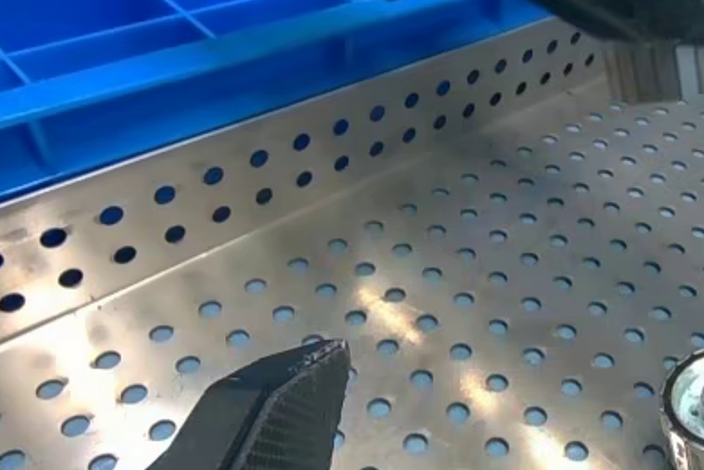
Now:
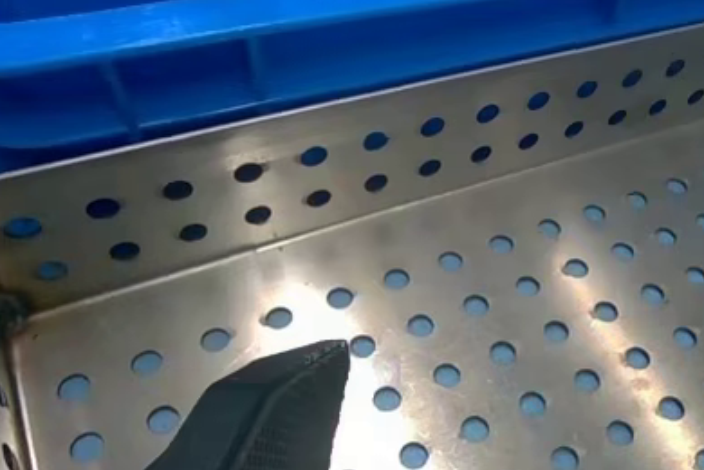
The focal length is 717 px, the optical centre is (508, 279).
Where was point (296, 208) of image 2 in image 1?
[106, 267]
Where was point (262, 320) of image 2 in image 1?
[92, 365]
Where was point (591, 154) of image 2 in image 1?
[367, 182]
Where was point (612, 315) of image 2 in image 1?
[402, 297]
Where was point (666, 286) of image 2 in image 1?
[444, 267]
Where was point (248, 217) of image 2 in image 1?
[61, 281]
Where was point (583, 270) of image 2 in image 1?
[373, 270]
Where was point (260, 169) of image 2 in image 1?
[64, 233]
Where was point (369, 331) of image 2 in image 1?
[193, 353]
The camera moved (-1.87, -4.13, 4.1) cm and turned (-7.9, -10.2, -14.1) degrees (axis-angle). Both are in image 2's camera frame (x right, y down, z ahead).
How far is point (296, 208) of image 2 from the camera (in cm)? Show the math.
Match in image 1: (106, 267)
Lens distortion: small
Corrected for the turn = (106, 267) rotated by (7.9, 10.2, 14.1) degrees = (278, 95)
Shift in y = 95 − 208 = -113 px
Pixels from centre = 95 − 279 = -184 px
Depth = (focal length × move down − pixels from centre × move ahead) ÷ shift = (717 × (-4.13) − (-184) × 4.1) ÷ (-113) = (-2961.21 − (-754.4)) ÷ (-113) = -2206.81 ÷ (-113) = 19.5 cm
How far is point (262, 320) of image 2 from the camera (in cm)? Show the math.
Match in image 1: (92, 365)
Lens distortion: small
Corrected for the turn = (92, 365) rotated by (7.9, 10.2, 14.1) degrees = (251, 183)
Shift in y = 183 − 320 = -137 px
Pixels from centre = 183 − 279 = -96 px
Depth = (focal length × move down − pixels from centre × move ahead) ÷ shift = (717 × (-4.13) − (-96) × 4.1) ÷ (-137) = (-2961.21 − (-393.6)) ÷ (-137) = -2567.61 ÷ (-137) = 18.7 cm
